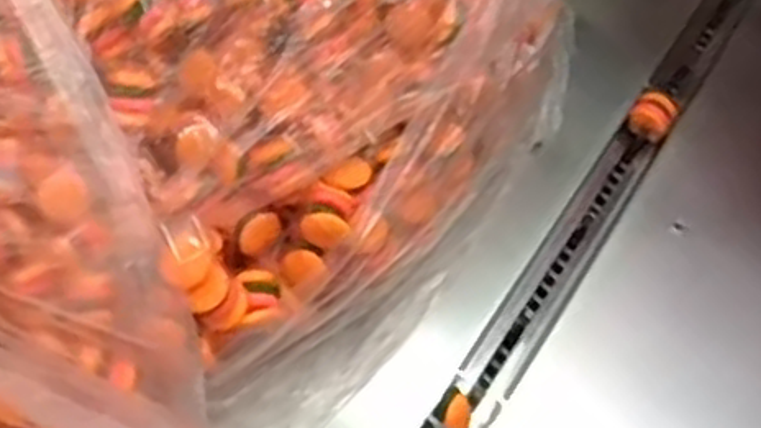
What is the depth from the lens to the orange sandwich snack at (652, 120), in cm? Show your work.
Opposite edges: (666, 92), (638, 139)
Physical size parallel to the image plane ~ 4.3 cm
Apparent size = sqrt((666 - 638)**2 + (139 - 92)**2) = 55 px
Focal length ~ 970 px
Depth = focal length * physical size / apparent size = 970 * 4.3 / 55 = 75.8 cm
